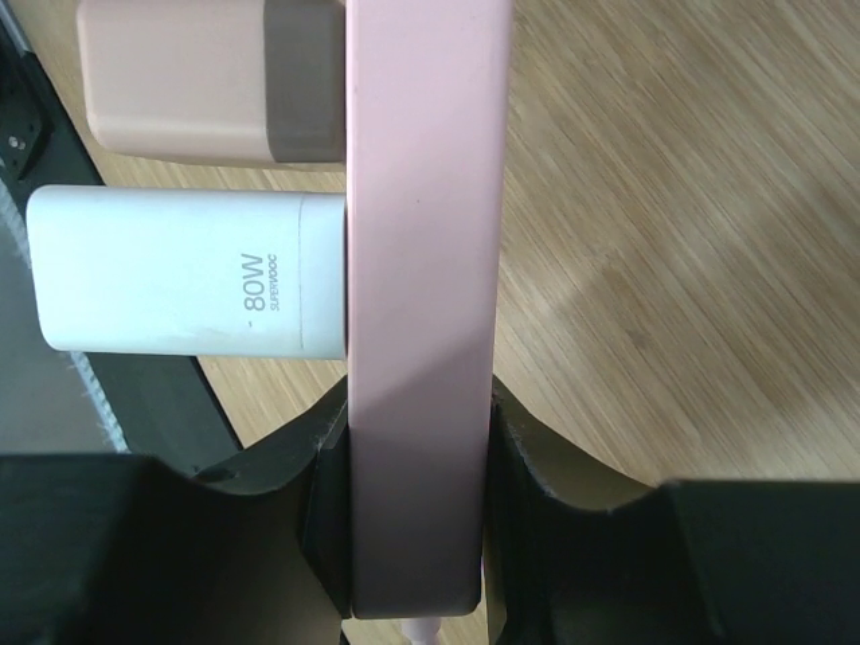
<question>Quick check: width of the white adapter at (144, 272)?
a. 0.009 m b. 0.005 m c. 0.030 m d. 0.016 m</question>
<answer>c</answer>
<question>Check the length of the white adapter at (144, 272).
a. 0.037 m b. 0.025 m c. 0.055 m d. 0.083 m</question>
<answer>c</answer>
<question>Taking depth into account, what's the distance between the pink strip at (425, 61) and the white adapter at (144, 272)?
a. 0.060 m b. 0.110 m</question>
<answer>a</answer>
